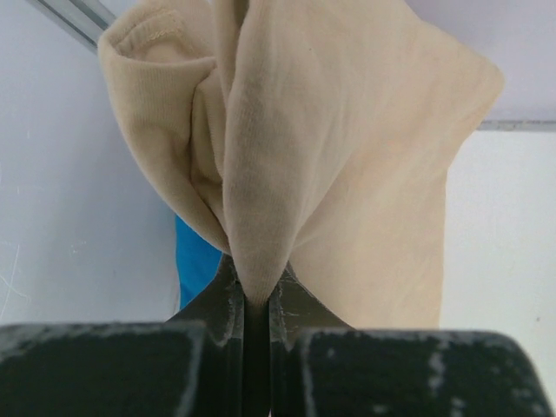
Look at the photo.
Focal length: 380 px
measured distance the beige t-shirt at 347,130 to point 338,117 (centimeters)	1.2
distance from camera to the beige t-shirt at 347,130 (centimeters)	15.5
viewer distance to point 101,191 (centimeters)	39.6
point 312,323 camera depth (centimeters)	7.8
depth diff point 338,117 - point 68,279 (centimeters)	-22.5
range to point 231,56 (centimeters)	11.4
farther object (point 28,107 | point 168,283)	point 168,283
